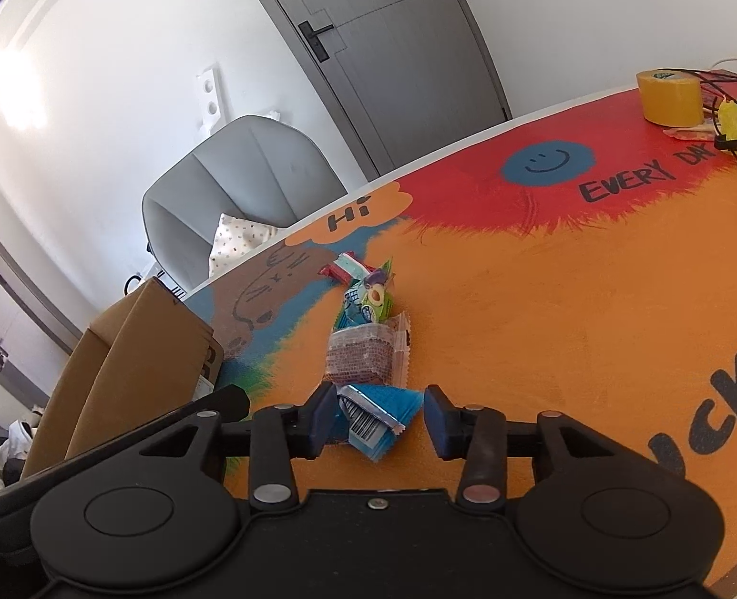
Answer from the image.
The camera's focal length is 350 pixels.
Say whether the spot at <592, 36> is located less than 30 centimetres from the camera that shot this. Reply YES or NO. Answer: NO
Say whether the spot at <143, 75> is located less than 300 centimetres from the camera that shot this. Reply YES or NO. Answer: YES
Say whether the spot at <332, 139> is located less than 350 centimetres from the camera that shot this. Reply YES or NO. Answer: YES
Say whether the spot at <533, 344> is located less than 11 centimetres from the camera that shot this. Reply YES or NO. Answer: NO
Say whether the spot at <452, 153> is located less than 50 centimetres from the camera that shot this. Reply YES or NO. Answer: YES
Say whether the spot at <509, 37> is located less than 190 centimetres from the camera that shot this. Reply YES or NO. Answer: YES
